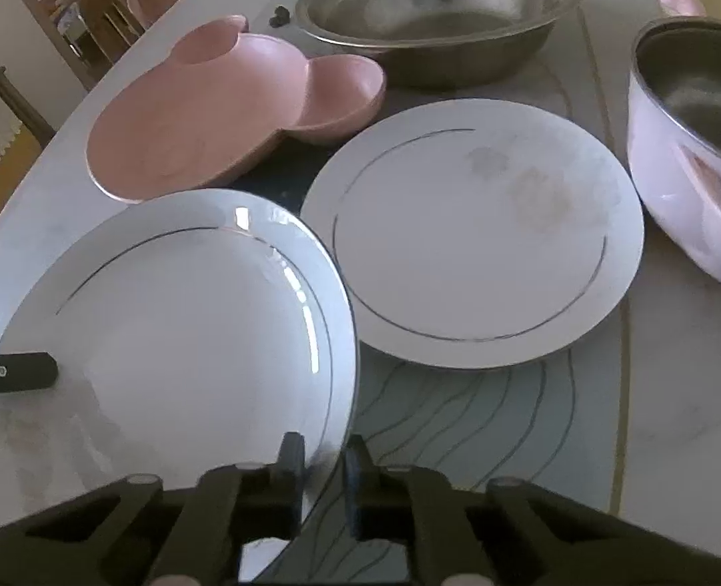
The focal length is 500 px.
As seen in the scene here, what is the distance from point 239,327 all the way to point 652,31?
224 mm

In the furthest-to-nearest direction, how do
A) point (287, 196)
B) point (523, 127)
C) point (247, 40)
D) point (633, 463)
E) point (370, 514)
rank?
point (247, 40) > point (287, 196) > point (523, 127) > point (633, 463) > point (370, 514)

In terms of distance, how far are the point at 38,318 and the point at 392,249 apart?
169 mm

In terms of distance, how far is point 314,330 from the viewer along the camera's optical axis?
0.17m

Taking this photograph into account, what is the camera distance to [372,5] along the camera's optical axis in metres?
0.33

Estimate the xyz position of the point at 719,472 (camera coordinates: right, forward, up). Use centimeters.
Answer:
(13.6, 14.0, -6.3)

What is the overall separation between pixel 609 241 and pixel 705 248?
1.93 inches

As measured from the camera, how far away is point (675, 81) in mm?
188

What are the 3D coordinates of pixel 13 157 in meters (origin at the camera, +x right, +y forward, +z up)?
(-1.332, 1.538, 0.558)

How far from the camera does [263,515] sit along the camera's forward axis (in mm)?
85

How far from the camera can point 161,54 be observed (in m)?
0.45

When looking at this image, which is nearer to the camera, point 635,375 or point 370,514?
point 370,514

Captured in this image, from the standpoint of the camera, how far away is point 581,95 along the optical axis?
0.26 m

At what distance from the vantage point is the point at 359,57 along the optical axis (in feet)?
0.89

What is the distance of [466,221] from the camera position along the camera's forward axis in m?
0.23

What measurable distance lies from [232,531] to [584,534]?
0.06 m

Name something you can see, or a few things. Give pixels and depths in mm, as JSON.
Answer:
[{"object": "steel bowl", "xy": [441, 15], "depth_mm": 334}]

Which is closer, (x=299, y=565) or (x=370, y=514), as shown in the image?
(x=370, y=514)
